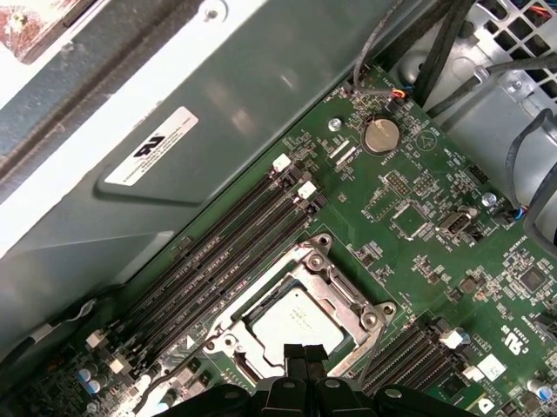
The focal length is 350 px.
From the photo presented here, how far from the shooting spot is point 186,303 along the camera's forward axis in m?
0.21

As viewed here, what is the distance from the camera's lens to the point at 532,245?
0.20m

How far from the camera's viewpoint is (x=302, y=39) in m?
0.12

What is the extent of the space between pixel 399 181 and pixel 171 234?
0.456 ft

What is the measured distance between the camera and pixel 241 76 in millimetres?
104

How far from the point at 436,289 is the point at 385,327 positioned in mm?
37

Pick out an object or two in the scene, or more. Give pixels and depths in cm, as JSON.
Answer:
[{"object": "silvery cpu cover", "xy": [343, 301], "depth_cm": 19.7}]

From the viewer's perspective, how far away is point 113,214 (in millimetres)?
116

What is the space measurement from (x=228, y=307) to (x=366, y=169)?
11.7 centimetres

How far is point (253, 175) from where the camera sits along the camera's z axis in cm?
20.4

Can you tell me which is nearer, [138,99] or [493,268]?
[138,99]

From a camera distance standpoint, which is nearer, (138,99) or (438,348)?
(138,99)

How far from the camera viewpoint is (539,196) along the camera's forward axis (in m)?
0.16

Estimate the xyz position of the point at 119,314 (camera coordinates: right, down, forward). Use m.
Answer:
(-0.098, 0.062, 0.211)

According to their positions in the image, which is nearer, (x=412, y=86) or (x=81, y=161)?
(x=81, y=161)

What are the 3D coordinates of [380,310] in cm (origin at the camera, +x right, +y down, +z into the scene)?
(6.0, 5.7, 20.2)

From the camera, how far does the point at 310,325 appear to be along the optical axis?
19.7cm

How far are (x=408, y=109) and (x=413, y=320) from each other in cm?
12.4
